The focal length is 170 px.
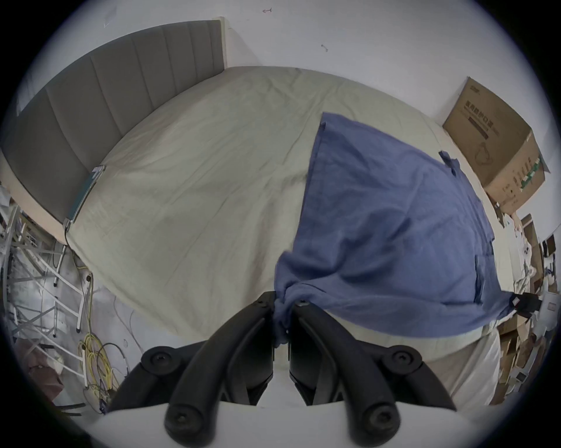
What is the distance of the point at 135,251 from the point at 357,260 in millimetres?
284

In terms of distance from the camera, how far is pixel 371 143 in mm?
308

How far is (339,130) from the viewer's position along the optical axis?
315 mm

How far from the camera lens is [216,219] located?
195mm

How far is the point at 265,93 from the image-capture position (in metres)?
0.40

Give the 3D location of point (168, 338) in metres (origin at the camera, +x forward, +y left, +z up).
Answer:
(0.126, 0.122, -0.125)

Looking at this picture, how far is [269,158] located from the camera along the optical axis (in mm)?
254

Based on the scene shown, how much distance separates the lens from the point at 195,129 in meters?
0.30

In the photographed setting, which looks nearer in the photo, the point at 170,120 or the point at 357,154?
the point at 357,154

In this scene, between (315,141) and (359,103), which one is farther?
(359,103)

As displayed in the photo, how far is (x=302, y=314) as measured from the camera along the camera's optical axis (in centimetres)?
7.6

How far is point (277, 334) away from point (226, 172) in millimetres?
222

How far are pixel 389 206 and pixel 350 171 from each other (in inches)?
3.38

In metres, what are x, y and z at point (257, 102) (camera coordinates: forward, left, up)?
(0.365, 0.061, 0.329)

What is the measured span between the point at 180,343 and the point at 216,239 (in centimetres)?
12.8

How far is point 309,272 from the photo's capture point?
0.556 feet

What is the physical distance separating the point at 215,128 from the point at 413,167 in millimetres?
452

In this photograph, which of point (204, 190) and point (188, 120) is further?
point (188, 120)

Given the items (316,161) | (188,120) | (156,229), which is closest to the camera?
(156,229)

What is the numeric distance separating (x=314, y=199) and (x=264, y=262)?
0.11 metres

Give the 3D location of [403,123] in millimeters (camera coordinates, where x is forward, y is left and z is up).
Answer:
(418, -445, 368)

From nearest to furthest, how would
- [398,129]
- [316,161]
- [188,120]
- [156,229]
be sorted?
[156,229] < [316,161] < [188,120] < [398,129]

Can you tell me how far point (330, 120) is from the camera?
1.093 ft
